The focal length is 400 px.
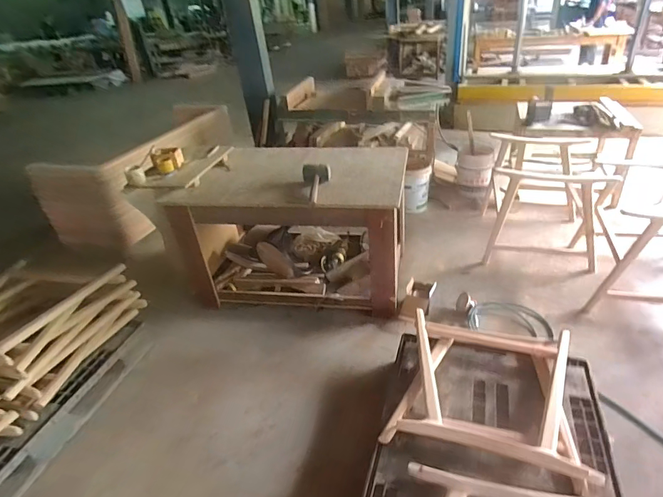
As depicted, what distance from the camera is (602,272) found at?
2147mm

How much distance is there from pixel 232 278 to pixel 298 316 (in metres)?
0.424

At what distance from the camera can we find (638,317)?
6.268 feet

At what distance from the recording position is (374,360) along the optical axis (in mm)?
1776

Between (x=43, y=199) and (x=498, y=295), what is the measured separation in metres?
2.530

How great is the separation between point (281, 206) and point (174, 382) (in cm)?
87.8

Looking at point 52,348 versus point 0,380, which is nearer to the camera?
point 0,380

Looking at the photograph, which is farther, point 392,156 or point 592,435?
point 392,156

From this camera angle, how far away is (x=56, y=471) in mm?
1459

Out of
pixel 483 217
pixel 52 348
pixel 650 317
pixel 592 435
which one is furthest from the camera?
pixel 483 217

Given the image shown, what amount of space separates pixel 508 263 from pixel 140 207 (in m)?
2.039

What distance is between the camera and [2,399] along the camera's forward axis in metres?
1.451

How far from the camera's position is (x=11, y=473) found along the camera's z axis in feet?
4.633

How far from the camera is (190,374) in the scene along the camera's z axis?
71.00 inches

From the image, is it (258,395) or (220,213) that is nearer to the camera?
(258,395)

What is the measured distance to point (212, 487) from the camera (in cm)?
146.0

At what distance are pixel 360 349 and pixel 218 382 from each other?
2.070 feet

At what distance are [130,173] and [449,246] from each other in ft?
5.965

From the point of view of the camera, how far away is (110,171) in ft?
7.293

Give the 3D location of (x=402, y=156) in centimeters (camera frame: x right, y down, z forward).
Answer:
(37.9, -48.5, 209.6)

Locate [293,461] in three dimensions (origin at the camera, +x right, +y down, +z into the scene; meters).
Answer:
(-0.141, 0.810, 1.546)

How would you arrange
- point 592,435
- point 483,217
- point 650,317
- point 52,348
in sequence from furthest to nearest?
point 483,217 > point 650,317 > point 52,348 > point 592,435

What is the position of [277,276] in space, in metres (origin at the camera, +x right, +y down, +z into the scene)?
(-0.288, 0.152, 2.228)
